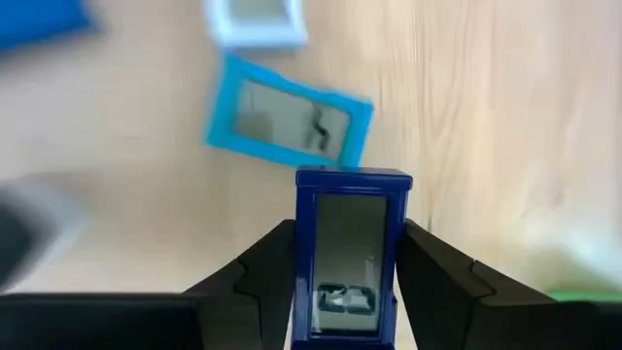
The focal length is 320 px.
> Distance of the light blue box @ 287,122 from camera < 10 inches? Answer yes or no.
Yes
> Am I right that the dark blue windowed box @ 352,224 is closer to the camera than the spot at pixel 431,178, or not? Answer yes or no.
Yes
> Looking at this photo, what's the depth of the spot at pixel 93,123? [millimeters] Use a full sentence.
The spot at pixel 93,123 sits 123 millimeters from the camera.
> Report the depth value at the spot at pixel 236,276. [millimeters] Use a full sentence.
Along the camera's viewing axis, the spot at pixel 236,276 is 65 millimeters out.
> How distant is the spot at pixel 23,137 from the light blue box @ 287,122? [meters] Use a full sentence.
Measured point to point, the light blue box @ 287,122 and the spot at pixel 23,137 are 0.100 meters apart.
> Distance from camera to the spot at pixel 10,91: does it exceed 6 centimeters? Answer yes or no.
Yes
